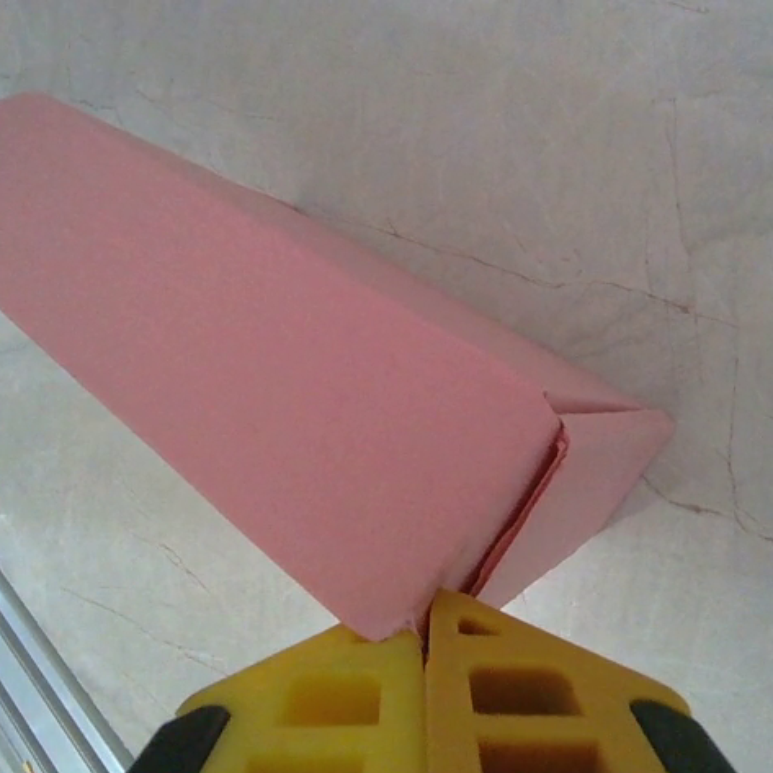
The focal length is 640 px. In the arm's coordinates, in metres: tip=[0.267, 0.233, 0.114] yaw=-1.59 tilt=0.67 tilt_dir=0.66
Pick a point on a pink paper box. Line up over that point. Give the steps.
Pink paper box: pixel (393, 442)
Going straight down, the gripper lands at: (490, 593)
Error right in the picture ≈ -0.002 m
Error up in the picture ≈ 0.028 m
Picture right, in the arm's axes = (cos(yaw), sin(yaw)) = (cos(-1.59), sin(-1.59)) = (-0.019, -1.000)
Picture up, in the arm's axes = (-sin(yaw), cos(yaw)) = (1.000, -0.019)
Move = error right × picture right + error up × picture up = -0.002 × (-0.019, -1.000) + 0.028 × (1.000, -0.019) = (0.028, 0.001) m
New position = tip + move = (0.267, 0.233) + (0.028, 0.001) = (0.295, 0.234) m
Distance to move = √(0.028² + 0.001²) = 0.028 m
Already lined up (within 0.02 m)? 0.028 ≥ 0.02, so no
